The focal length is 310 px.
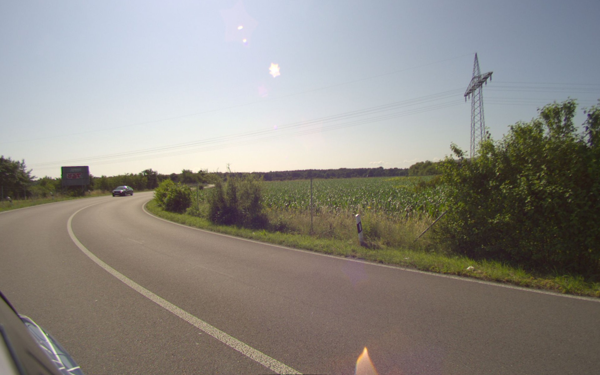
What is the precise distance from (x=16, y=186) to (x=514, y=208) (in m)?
79.3

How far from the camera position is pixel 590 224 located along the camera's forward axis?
18.0 feet

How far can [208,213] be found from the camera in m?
15.6

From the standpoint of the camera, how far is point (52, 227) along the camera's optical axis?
1350 centimetres

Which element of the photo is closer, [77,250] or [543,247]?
[543,247]

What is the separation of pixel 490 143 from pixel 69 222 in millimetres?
17704

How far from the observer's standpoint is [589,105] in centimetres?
567

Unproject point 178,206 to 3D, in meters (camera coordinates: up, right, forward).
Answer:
(-1.28, -7.87, 21.05)

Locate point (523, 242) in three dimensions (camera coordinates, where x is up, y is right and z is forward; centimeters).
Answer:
(-110, 458, 626)

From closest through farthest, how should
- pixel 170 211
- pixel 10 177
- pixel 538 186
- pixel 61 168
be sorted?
1. pixel 538 186
2. pixel 170 211
3. pixel 61 168
4. pixel 10 177

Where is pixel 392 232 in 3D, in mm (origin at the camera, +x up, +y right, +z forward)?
(-1301, 2783, 8969)

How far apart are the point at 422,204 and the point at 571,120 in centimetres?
680

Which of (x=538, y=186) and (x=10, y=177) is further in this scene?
(x=10, y=177)

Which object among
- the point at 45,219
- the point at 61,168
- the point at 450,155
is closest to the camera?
the point at 450,155

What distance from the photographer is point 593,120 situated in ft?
18.3

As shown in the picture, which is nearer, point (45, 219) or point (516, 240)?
point (516, 240)

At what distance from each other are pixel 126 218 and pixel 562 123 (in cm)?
1892

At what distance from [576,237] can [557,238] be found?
0.36 metres

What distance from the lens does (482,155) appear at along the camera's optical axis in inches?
281

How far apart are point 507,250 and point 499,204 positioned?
0.95 meters

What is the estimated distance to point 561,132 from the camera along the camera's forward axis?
230 inches

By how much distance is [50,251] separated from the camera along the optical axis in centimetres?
799

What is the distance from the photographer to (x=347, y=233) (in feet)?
31.4
